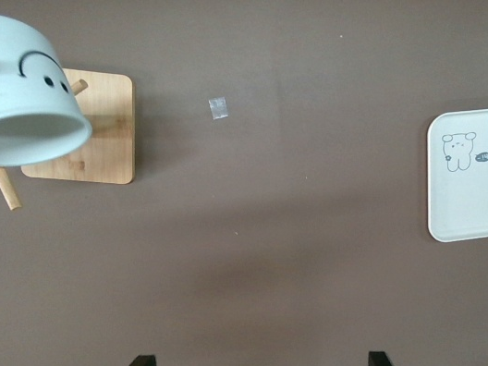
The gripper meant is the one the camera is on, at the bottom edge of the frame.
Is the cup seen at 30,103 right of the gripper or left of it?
left
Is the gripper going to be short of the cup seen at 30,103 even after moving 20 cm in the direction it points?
no
